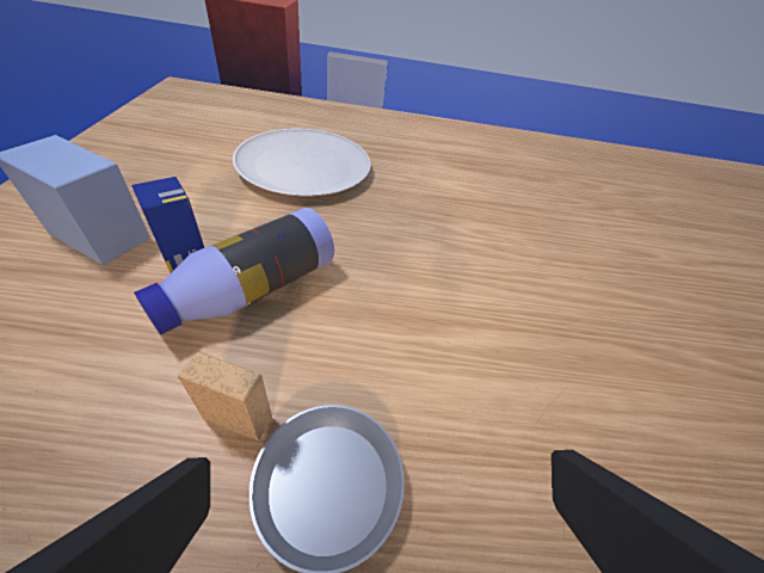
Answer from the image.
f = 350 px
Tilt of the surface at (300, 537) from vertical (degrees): 90
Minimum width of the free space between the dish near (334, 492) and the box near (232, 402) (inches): 0.3
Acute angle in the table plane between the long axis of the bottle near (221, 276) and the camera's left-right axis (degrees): 45
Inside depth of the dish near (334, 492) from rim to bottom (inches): 0.5
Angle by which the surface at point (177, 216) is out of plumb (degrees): 0
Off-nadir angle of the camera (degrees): 44
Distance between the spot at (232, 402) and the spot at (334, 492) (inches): 2.7
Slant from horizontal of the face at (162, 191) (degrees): 0
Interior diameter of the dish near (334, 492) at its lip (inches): 2.8
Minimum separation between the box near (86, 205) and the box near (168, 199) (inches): 1.2
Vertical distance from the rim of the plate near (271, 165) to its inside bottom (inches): 0.4
